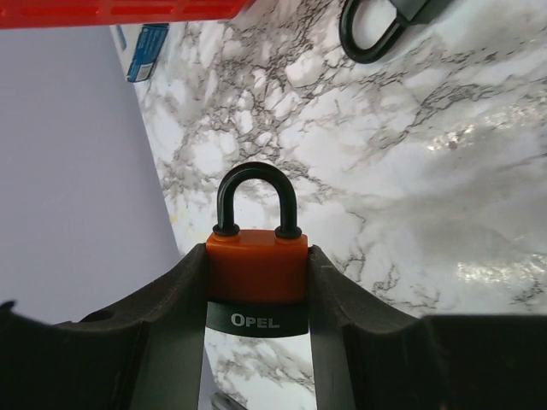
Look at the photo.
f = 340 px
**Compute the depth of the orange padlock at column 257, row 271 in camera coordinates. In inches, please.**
roughly 5.2 in

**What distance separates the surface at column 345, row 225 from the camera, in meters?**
roughly 0.245 m

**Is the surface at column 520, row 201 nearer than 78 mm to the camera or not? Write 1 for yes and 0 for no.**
0

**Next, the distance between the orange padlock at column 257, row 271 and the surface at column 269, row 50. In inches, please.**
roughly 8.1 in

